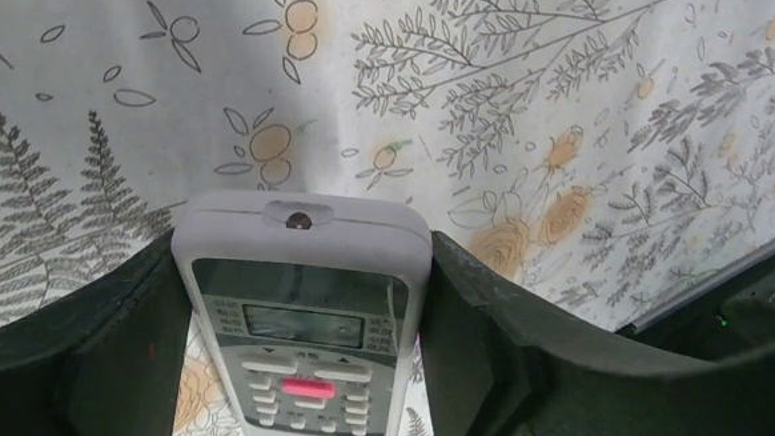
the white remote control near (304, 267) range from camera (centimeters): 11.2
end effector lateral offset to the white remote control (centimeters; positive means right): -0.1
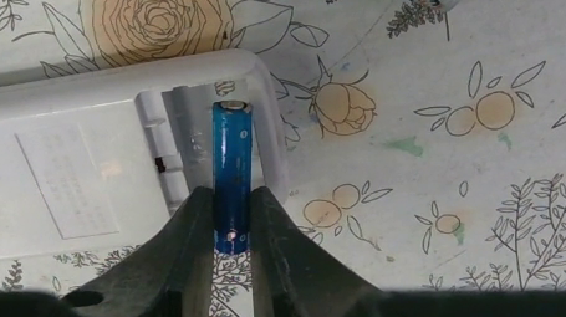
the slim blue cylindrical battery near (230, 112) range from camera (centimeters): 13.3
